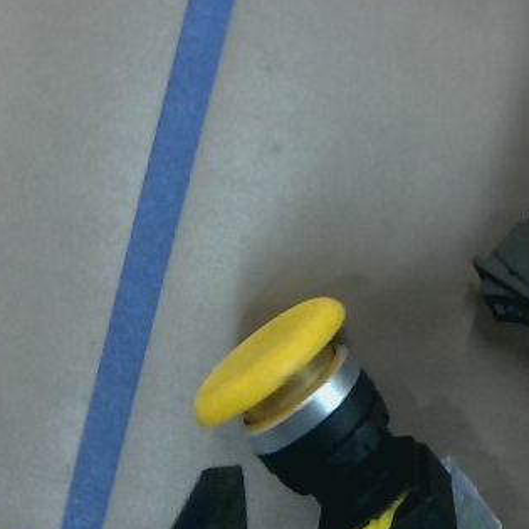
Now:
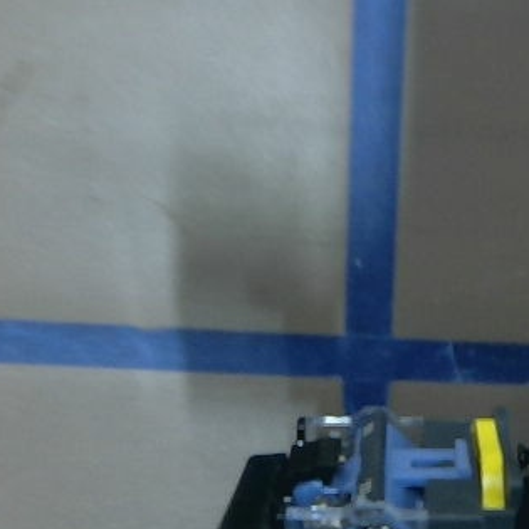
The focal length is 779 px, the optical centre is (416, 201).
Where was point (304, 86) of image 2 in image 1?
[63, 358]
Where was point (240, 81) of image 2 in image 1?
[14, 343]
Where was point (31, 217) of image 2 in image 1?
out of view
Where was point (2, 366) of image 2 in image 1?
out of view
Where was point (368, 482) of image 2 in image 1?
out of view
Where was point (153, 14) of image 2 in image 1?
out of view
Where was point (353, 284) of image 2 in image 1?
[72, 515]
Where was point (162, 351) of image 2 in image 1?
out of view
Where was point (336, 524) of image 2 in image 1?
out of view
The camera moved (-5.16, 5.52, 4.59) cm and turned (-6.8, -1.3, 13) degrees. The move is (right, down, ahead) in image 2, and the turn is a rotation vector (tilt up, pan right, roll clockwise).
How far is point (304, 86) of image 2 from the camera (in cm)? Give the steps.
Match in image 1: (63, 358)
Lens distortion: small
Corrected for the turn = (63, 358) rotated by (6.8, 1.3, -13) degrees = (124, 334)
Shift in y = 334 - 86 = 248 px
Pixels from centre = 334 - 201 = 133 px
Depth = (focal length · move down - pixels from centre · move ahead) / shift = (779 · 5.52 - 133 · 4.59) / 248 = (4300.08 - 610.47) / 248 = 3689.61 / 248 = 14.9 cm
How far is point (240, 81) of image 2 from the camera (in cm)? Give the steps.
Match in image 1: (14, 343)
Lens distortion: small
Corrected for the turn = (14, 343) rotated by (6.8, 1.3, -13) degrees = (74, 330)
Shift in y = 330 - 81 = 249 px
Pixels from centre = 330 - 201 = 129 px
Depth = (focal length · move down - pixels from centre · move ahead) / shift = (779 · 5.52 - 129 · 4.59) / 249 = (4300.08 - 592.11) / 249 = 3707.97 / 249 = 14.9 cm
